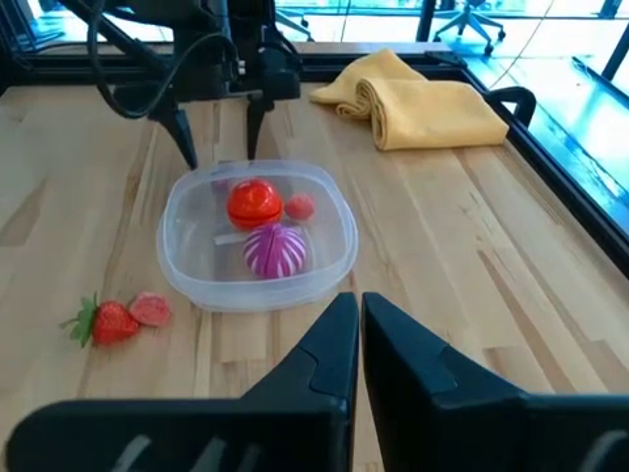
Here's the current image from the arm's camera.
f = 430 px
In a swap of the purple-and-white striped toy seen at [275, 244] and the strawberry seen at [102, 320], is the purple-and-white striped toy seen at [275, 244]'s trip across the image toward the right or left? Left
In image coordinates where x increases rightward, what sign, negative or positive, does the horizontal displacement from the fruit seen at [150, 306] to the purple-and-white striped toy seen at [275, 244] have? Positive
Which of the red tomato-like toy seen at [254, 201] or the fruit seen at [150, 306] survives longer if the picture is cropped downward from its top? The fruit
If the right side of the image is trimmed away right up to the gripper, is the red tomato-like toy seen at [254, 201] removed? No
Would a hand coming straight in from the left edge of the frame pass the strawberry seen at [102, 320]'s horizontal position before reaching the red tomato-like toy seen at [254, 201]'s? Yes
